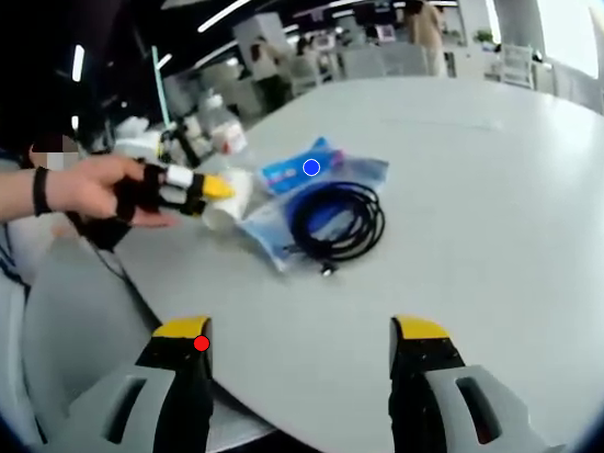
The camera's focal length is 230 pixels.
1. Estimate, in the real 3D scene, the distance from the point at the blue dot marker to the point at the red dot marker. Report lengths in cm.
roughly 31.0 cm
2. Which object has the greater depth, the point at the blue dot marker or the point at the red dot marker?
the point at the blue dot marker
